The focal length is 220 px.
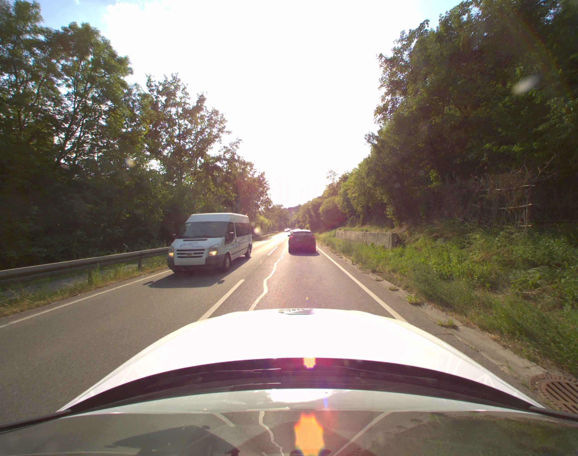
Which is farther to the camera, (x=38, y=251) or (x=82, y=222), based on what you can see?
(x=82, y=222)

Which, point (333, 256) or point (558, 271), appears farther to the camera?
point (333, 256)

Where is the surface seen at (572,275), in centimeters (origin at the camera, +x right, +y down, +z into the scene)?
(457, 79, 353)

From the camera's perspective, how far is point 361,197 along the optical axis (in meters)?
22.4

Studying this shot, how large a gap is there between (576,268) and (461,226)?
11.5 ft

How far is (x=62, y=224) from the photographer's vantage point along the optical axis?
9.44 metres

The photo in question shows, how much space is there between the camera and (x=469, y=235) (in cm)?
627

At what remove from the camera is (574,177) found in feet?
20.3

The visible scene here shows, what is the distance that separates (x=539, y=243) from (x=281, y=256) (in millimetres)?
9528

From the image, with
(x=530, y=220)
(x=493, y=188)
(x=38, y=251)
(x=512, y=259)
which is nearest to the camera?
(x=512, y=259)

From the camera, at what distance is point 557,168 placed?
19.5 ft

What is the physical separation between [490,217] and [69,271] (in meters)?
11.4

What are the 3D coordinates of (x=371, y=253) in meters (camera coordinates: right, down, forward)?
(3.55, 1.18, 9.73)

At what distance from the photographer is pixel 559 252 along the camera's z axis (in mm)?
4178

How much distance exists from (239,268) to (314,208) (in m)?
40.9

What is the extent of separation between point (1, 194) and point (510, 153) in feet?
58.4

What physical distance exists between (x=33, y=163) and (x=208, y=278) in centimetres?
1009

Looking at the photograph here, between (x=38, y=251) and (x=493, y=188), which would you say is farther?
(x=38, y=251)

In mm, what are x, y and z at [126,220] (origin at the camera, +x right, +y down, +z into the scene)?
(-10534, -396, 13684)

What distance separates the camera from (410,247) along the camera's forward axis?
8997mm

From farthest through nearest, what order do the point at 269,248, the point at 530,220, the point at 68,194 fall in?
1. the point at 269,248
2. the point at 68,194
3. the point at 530,220

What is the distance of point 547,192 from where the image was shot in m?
6.46

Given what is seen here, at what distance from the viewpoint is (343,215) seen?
113 feet
